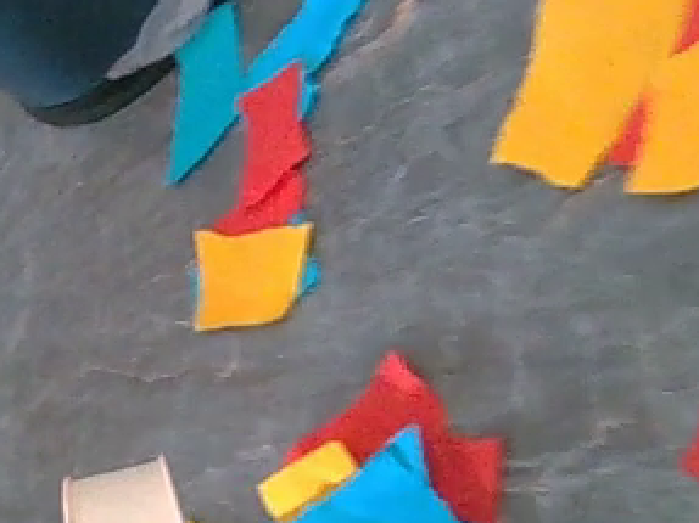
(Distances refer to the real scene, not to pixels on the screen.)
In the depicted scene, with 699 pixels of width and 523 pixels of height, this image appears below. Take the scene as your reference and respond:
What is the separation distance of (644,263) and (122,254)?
0.23 meters

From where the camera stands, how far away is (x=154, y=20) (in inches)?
16.04

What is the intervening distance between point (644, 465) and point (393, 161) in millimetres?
130

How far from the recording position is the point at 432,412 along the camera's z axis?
28.1 centimetres

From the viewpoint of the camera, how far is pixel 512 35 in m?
0.31

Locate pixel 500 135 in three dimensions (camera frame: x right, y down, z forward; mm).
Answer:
(44, -37, 297)

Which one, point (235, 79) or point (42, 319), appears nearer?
point (235, 79)

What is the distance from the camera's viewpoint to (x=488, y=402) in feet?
0.89

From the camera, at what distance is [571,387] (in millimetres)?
258

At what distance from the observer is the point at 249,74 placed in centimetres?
38.6

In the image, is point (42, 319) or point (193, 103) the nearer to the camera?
point (193, 103)

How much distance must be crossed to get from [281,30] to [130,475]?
243 mm

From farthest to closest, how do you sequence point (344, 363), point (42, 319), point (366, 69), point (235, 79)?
point (42, 319) → point (235, 79) → point (366, 69) → point (344, 363)

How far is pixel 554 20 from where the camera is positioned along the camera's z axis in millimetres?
298

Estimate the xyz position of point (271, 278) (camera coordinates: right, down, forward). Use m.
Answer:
(-0.028, 0.006, 0.340)

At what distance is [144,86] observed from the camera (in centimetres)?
43.3

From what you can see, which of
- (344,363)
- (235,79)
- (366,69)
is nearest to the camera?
(344,363)

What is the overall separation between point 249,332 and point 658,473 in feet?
0.50

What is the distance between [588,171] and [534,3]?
64mm

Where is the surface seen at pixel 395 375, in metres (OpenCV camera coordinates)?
(0.013, 0.035, 0.292)

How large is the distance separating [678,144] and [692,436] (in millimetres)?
75

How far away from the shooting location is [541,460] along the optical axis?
0.841 feet

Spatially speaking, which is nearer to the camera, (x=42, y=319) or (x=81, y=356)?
(x=81, y=356)
